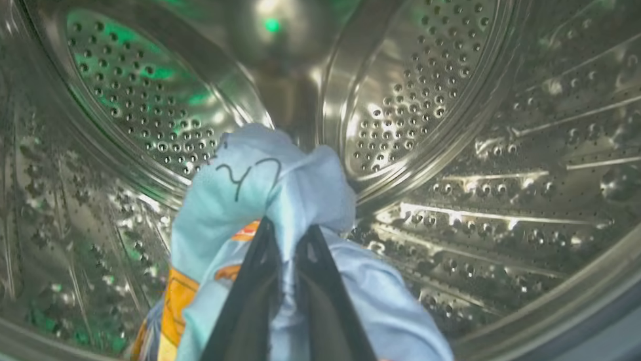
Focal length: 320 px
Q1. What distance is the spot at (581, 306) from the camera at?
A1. Somewhere near 158 mm.

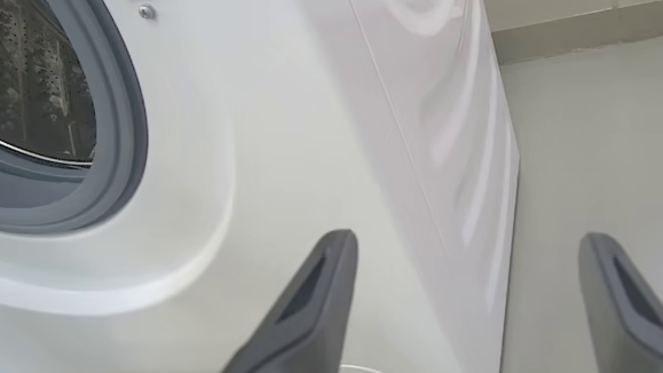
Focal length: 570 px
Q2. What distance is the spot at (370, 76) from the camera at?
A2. Somewhere near 312 mm.

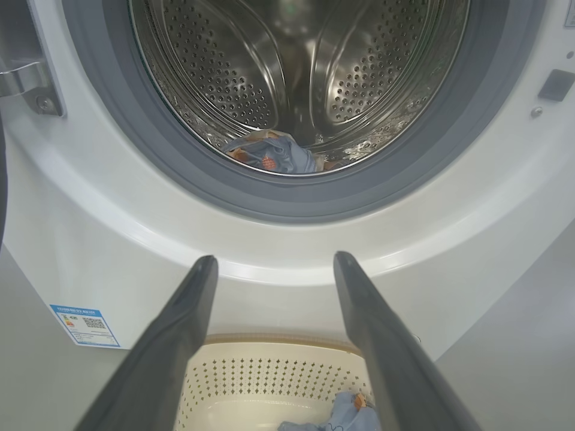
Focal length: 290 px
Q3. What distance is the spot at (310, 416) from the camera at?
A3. Somewhere near 423 mm.

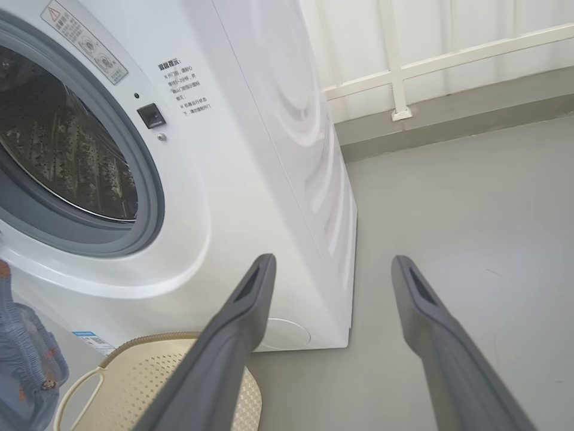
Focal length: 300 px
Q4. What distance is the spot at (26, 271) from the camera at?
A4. Somewhere near 502 mm.

